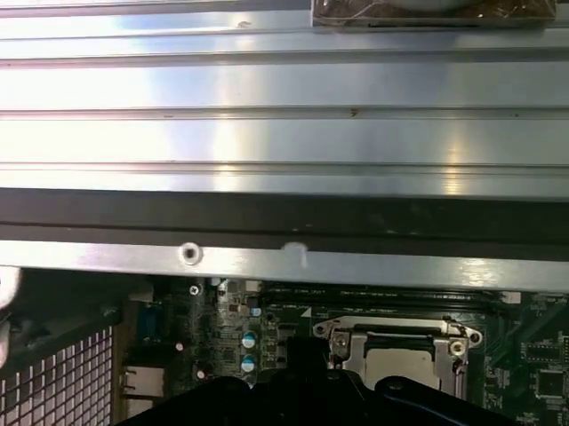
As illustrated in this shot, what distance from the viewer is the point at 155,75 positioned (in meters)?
0.251

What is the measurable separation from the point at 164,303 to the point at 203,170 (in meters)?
0.095

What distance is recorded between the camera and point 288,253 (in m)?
0.076

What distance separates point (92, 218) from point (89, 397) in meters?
0.146

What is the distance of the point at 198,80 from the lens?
24.9cm

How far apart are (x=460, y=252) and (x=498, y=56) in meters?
0.231

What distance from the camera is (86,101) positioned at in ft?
0.838

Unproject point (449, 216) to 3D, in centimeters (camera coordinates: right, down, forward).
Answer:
(3.4, 0.0, 7.3)

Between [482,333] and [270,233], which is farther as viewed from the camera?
[482,333]

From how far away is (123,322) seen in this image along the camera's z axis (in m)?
0.206

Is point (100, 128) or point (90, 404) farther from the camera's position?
point (100, 128)

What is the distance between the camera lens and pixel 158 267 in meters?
0.079

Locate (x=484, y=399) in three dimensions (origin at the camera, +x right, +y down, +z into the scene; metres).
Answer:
(0.125, 0.113, 0.215)

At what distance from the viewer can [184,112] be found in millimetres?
251

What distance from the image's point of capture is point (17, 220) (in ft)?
0.266

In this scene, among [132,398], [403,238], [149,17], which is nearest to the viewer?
[403,238]

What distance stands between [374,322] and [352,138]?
0.409 feet

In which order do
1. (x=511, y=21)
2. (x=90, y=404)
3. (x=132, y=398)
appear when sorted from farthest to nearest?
(x=511, y=21), (x=132, y=398), (x=90, y=404)

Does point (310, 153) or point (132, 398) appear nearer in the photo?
point (132, 398)

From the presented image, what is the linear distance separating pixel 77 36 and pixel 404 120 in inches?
9.65

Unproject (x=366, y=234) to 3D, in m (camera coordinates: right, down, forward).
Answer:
(0.018, 0.004, 0.075)

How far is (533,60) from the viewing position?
0.236m
